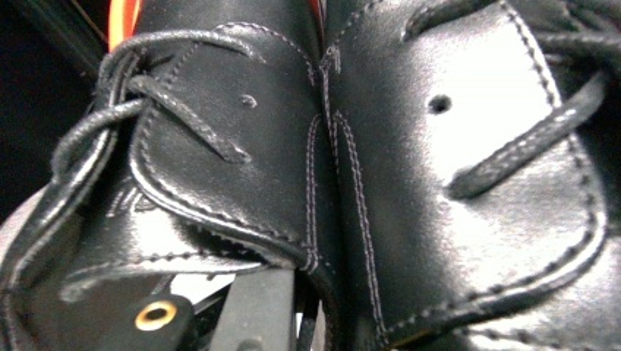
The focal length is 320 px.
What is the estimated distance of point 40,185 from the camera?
3.642 ft

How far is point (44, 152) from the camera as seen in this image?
42.10 inches
